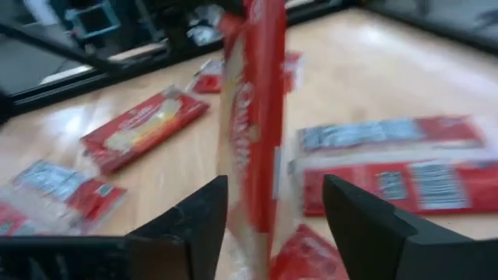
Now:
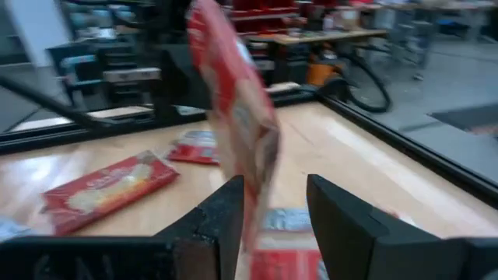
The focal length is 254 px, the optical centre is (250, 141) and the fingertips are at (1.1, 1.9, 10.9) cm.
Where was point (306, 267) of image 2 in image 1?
[368, 180]
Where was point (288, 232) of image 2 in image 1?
[340, 148]
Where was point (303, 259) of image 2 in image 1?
[364, 173]
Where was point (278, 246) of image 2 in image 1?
[330, 164]
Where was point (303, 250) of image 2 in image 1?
[363, 164]
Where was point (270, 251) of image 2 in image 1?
[319, 170]
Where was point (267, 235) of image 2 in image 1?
[314, 153]
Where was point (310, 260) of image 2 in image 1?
[373, 174]
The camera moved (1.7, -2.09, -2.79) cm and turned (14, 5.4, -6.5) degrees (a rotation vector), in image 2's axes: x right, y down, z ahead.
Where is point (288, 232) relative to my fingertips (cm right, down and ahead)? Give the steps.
In image 1: (340, 148)
Lens distortion: small
Without the rotation = (340, 148) rotated by (-14, -5.4, 6.5) degrees = (312, 220)
Disparity in x = 312 - 288 = 24 px
Pixels from centre = 312 - 250 = 62 px
Depth = (focal length · move right - pixels from centre · move ahead) / disparity = (254 · 1.7 - 62 · (-2.79)) / 24 = (431.8 - (-172.98)) / 24 = 604.78 / 24 = 25.2 cm
Right of the camera = (x - centre x) · depth / focal length = (288 - 250) · 25.2 / 254 = 3.8 cm
Down from the camera = (y - centre y) · depth / focal length = (232 - 141) · 25.2 / 254 = 9.0 cm
Offset = (right, down, depth) - fingertips = (3.8, 9.0, 25.2) - (1.1, 1.9, 10.9) = (2.7, 7.1, 14.3) cm
Between the fingers? no
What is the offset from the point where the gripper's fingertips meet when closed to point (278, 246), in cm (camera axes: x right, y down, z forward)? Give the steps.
In image 1: (330, 164)
Lens distortion: small
Without the rotation = (330, 164) rotated by (-14, -5.4, 6.5) degrees = (301, 236)
Disparity in x = 301 - 278 = 23 px
Pixels from centre = 301 - 250 = 51 px
Depth = (focal length · move right - pixels from centre · move ahead) / disparity = (254 · 1.7 - 51 · (-2.79)) / 23 = (431.8 - (-142.29)) / 23 = 574.09 / 23 = 25.0 cm
Right of the camera ≈ 2.9 cm
Down from the camera ≈ 10.4 cm
Offset = (right, down, depth) - fingertips = (2.9, 10.4, 25.0) - (1.1, 1.9, 10.9) = (1.8, 8.5, 14.1) cm
Between the fingers? no
